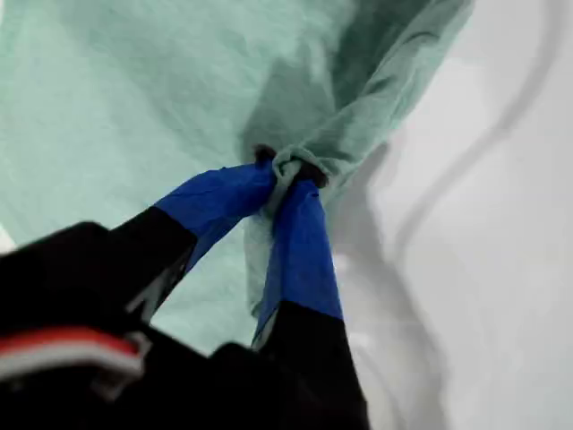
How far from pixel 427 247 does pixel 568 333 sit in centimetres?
7.8

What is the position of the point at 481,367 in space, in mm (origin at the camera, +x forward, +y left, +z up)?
(243, -108, -84)

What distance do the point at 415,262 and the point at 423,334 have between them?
0.05 metres

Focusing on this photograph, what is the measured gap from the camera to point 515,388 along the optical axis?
239 millimetres

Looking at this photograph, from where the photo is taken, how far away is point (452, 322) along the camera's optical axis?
242 mm

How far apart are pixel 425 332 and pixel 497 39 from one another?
15.5cm

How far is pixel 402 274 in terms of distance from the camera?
0.24 meters

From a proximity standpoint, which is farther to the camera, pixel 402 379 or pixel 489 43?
pixel 402 379

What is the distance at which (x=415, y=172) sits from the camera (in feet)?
0.73

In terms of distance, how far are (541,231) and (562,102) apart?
60 mm

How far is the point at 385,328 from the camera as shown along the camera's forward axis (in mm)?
263

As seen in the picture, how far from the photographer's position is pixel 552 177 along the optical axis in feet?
0.66

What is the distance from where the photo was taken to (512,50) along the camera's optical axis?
0.19m

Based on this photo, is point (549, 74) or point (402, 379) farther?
point (402, 379)

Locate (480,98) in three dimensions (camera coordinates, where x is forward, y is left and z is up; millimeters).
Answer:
(200, -89, 52)

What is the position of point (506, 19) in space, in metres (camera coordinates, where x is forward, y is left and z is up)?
(0.183, -0.092, 0.081)

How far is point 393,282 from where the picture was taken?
24.8cm

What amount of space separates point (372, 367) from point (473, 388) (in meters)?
0.06

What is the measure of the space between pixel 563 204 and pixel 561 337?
6.8cm

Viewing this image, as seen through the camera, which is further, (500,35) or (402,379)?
(402,379)

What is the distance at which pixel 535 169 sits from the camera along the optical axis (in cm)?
20.2
